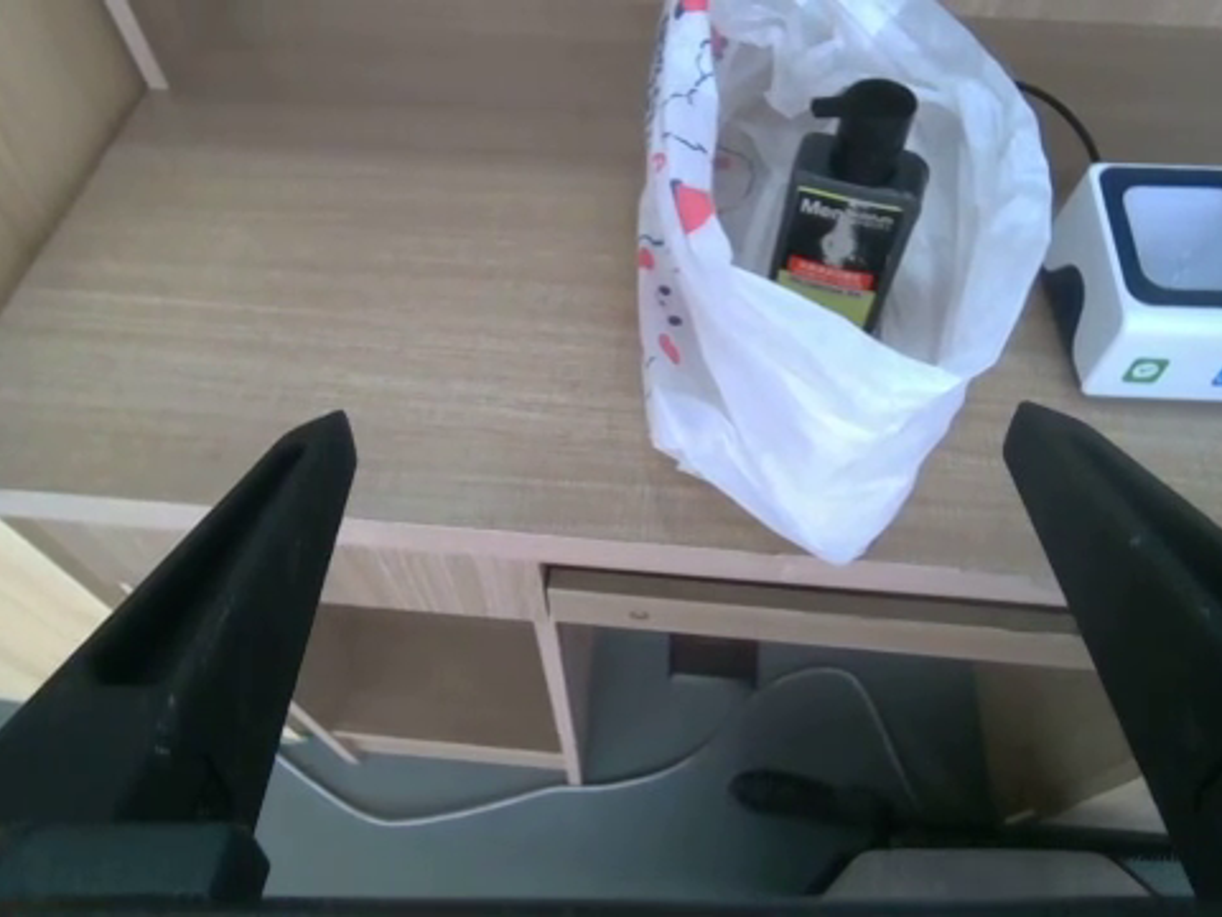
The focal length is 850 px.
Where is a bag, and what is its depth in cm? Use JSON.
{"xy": [805, 406], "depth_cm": 31.5}
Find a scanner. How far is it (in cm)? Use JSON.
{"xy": [1185, 243], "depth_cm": 41.6}
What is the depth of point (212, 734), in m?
0.087
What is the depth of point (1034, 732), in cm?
90.5
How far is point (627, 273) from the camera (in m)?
0.484
